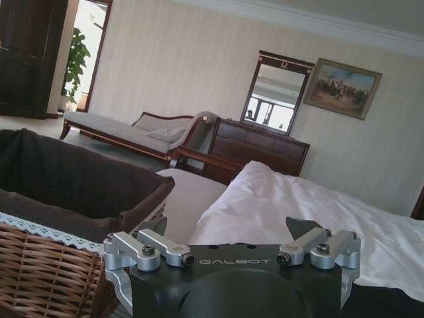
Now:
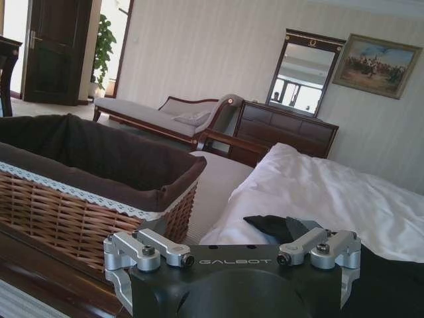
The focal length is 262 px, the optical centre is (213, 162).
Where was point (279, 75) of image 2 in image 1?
[253, 94]
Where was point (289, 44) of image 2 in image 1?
[262, 65]
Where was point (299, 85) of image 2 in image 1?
[273, 104]
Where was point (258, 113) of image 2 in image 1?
[232, 131]
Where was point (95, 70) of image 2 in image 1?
[67, 83]
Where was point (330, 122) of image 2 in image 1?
[302, 140]
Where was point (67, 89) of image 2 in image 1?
[34, 102]
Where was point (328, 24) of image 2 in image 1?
[298, 47]
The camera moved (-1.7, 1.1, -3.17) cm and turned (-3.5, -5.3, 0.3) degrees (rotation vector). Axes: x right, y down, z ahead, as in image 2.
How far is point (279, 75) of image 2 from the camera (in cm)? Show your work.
In image 1: (253, 94)
Lens distortion: small
With the camera's turn undone = (253, 94) rotated by (3.5, 5.3, -0.3) degrees = (279, 75)
Disparity in x = 279 − 279 = 0 px, too small to triangulate
Estimated depth ≈ 341.4 cm
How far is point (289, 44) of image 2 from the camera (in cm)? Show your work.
In image 1: (262, 65)
Lens distortion: small
With the camera's turn undone = (262, 65) rotated by (3.5, 5.3, -0.3) degrees = (289, 44)
Disparity in x = 289 − 289 = 0 px, too small to triangulate
Estimated depth ≈ 332.2 cm
